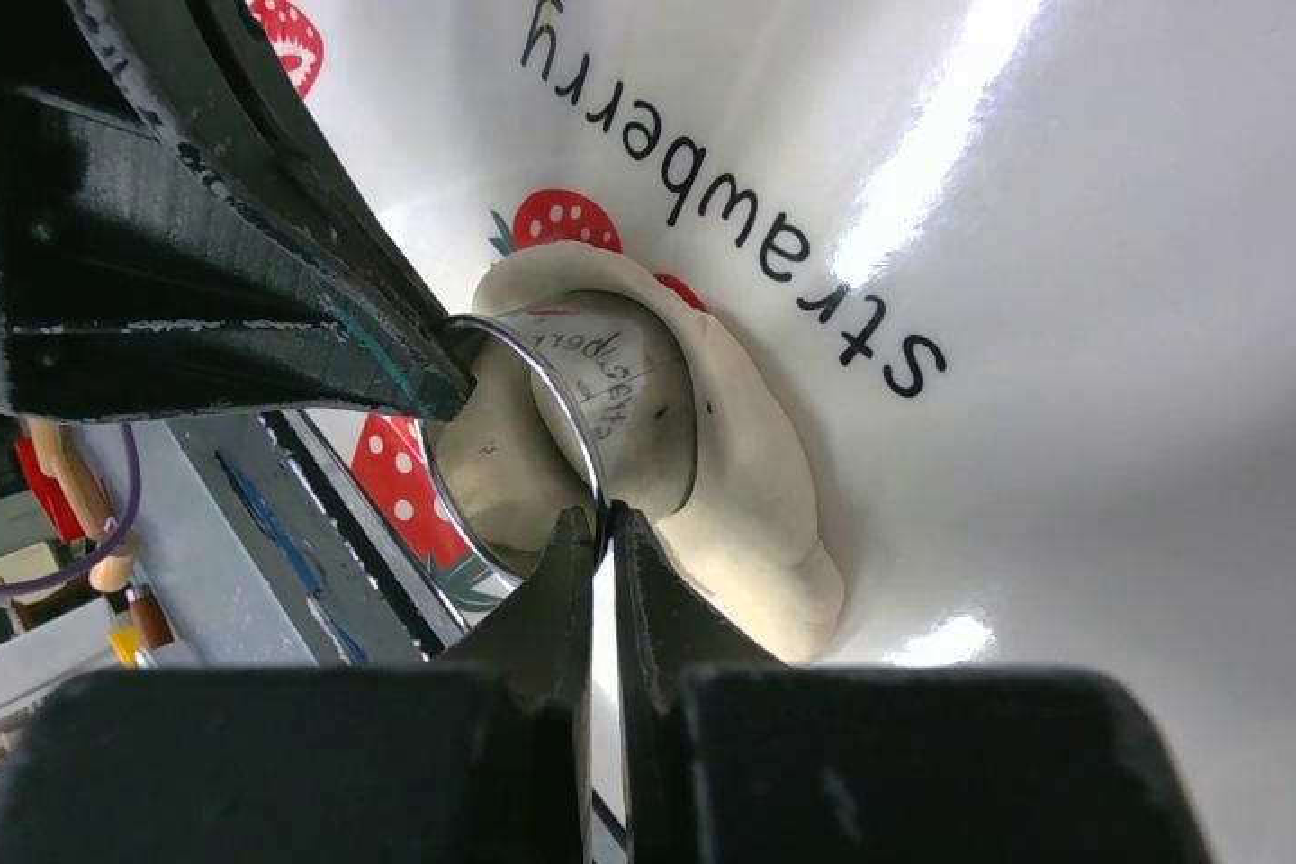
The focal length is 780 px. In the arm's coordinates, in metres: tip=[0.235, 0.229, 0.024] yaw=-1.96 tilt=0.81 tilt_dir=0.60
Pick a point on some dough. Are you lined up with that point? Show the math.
Dough: pixel (742, 531)
Where the gripper would land if it went straight down: (668, 489)
Offset right in the picture ≈ 0.018 m
Offset up in the picture ≈ -0.002 m
Picture right, in the arm's axes = (cos(yaw), sin(yaw)) = (cos(-1.96), sin(-1.96)) = (-0.379, -0.925)
Picture up, in the arm's axes = (-sin(yaw), cos(yaw)) = (0.925, -0.379)
Move = offset right × picture right + offset up × picture up = 0.018 × (-0.379, -0.925) + (-0.002) × (0.925, -0.379) = (-0.009, -0.016) m
Target = tip + move = (0.235, 0.229) + (-0.009, -0.016) = (0.226, 0.213) m
Length of the move = √((-0.009)² + (-0.016)²) = 0.018 m
Lined up (within 0.02 m)? 0.018 < 0.02, so yes
